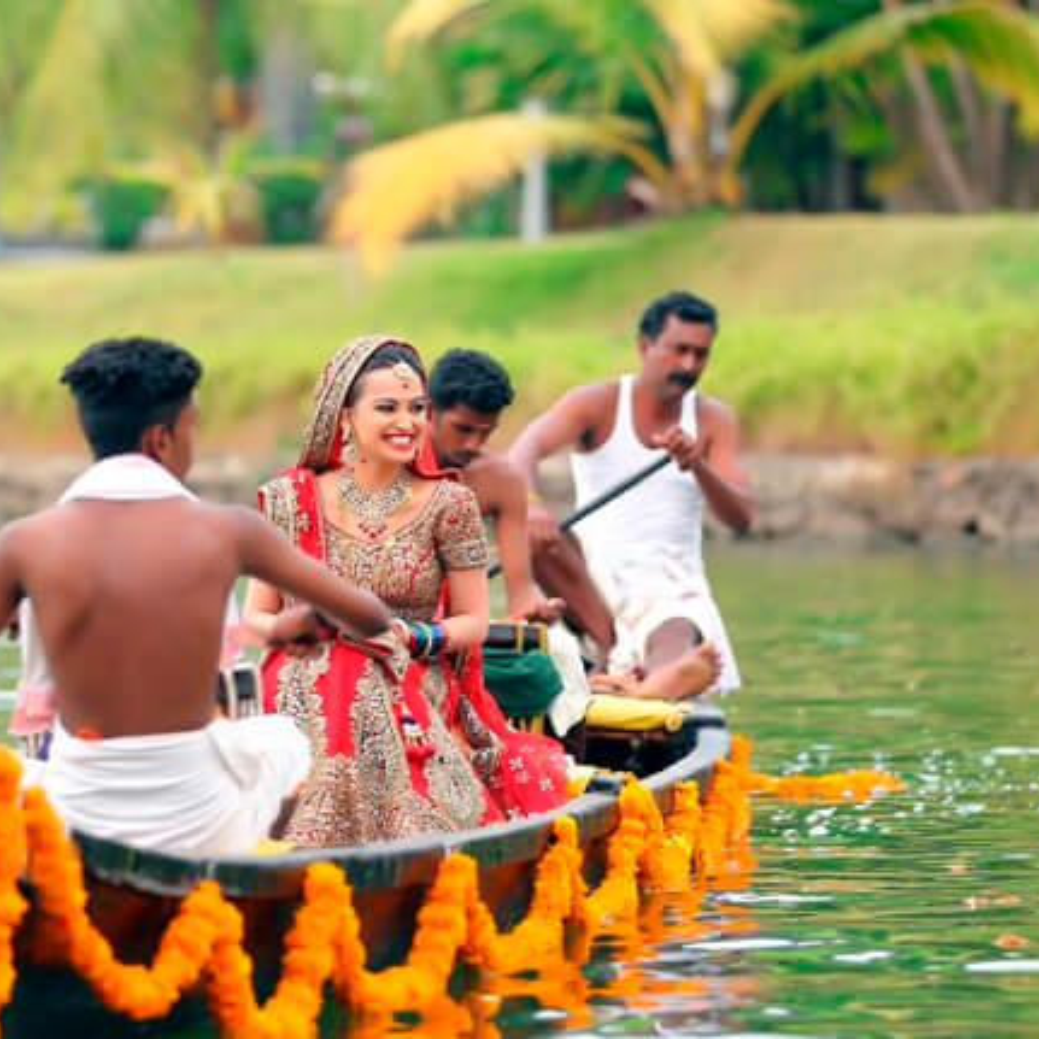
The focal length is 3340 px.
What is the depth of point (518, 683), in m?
9.70
